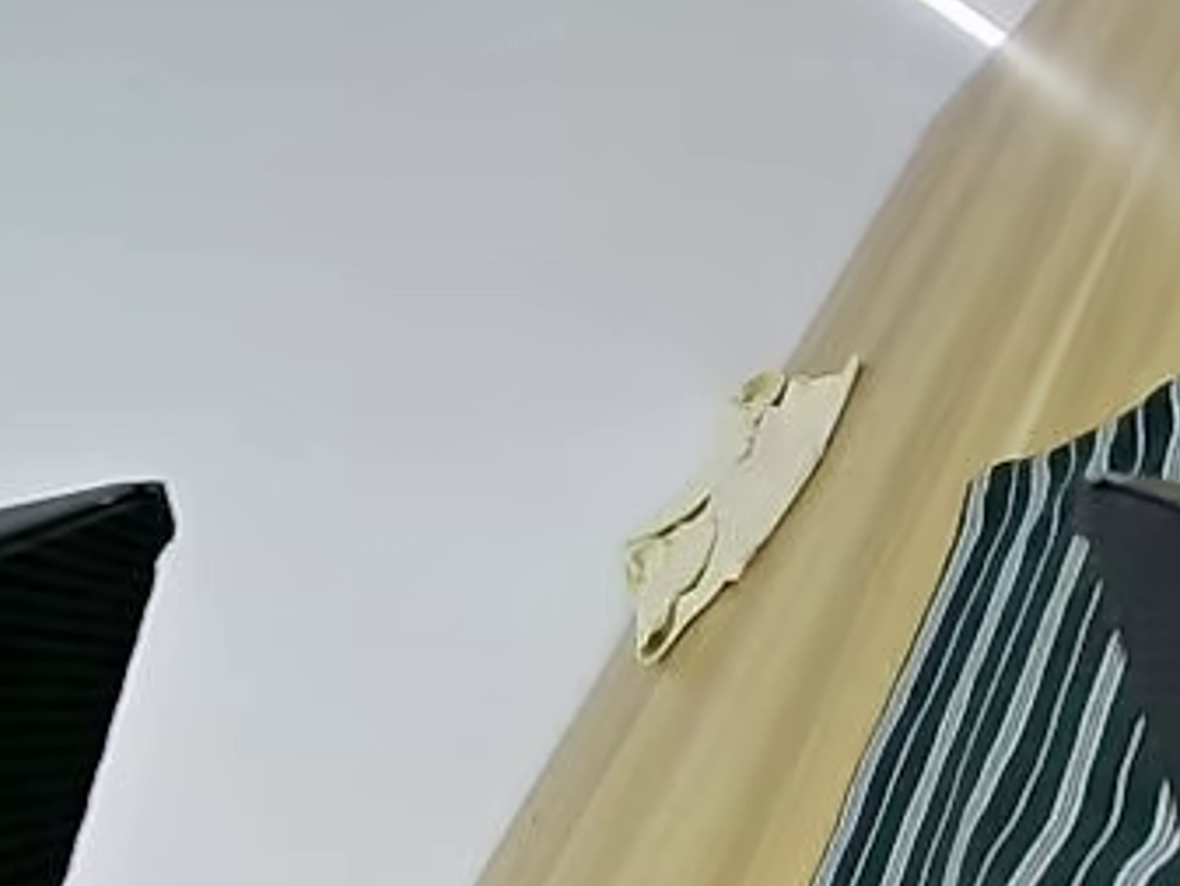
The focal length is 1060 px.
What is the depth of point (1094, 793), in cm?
25.4
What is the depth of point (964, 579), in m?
0.38
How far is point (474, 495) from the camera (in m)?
0.74
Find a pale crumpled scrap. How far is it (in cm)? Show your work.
Position in the image: (733, 506)
Endpoints: (632, 636), (817, 377)
Size in the image = √((817 − 632)² + (636 − 377)²) = 318 px
Physical size ≈ 21.5 cm
Depth = focal length × physical size / size in the image = 1060 × 21.5 / 318 = 71.7 cm
